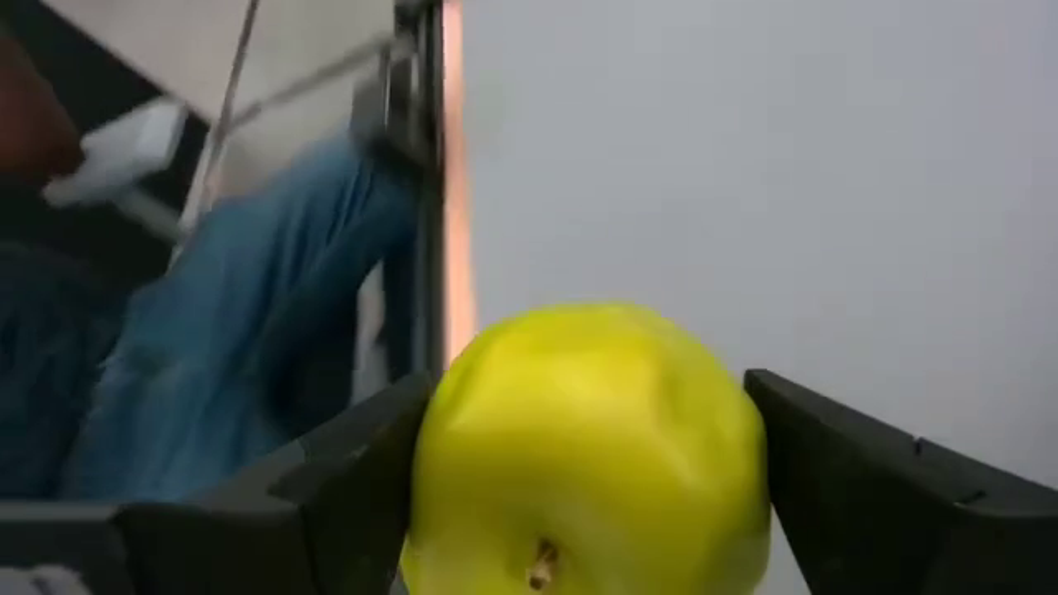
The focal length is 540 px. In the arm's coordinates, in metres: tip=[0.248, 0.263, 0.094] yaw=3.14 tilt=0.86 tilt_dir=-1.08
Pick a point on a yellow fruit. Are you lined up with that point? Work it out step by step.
Yellow fruit: pixel (589, 437)
Spot straight below the gripper: (582, 390)
Offset right in the picture ~ 0.012 m
Offset up in the picture ~ -0.013 m
Picture right, in the arm's axes = (cos(yaw), sin(yaw)) = (cos(3.14), sin(3.14)) = (-1.000, 0.002)
Picture up, in the arm's axes = (-sin(yaw), cos(yaw)) = (-0.002, -1.000)
Move = offset right * picture right + offset up * picture up = 0.012 * (-1.000, 0.002) + (-0.013) * (-0.002, -1.000) = (-0.012, 0.013) m
New position = tip + move = (0.248, 0.263) + (-0.012, 0.013) = (0.236, 0.276) m
Distance to move = sqrt((-0.012)**2 + 0.013**2) = 0.018 m
Lined up (within 0.02 m)? 0.018 < 0.02, so yes
